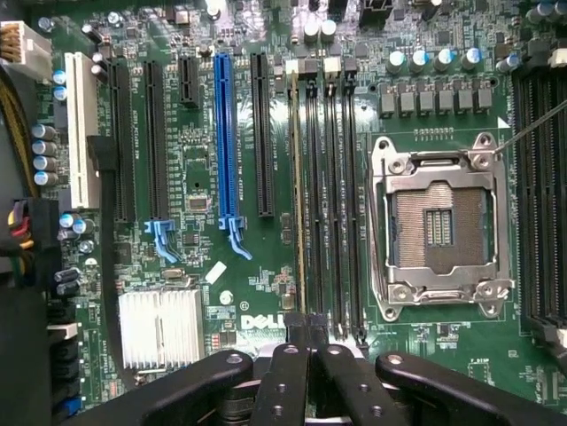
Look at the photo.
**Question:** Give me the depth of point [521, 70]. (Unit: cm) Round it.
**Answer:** 18 centimetres

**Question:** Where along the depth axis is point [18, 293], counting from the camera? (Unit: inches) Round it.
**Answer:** 7 inches

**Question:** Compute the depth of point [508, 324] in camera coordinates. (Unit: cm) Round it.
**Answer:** 19 centimetres

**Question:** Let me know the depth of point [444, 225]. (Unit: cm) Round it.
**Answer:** 19 centimetres

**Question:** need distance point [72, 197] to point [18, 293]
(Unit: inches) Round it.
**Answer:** 2 inches

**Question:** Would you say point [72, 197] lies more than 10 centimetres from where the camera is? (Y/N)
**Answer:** Y

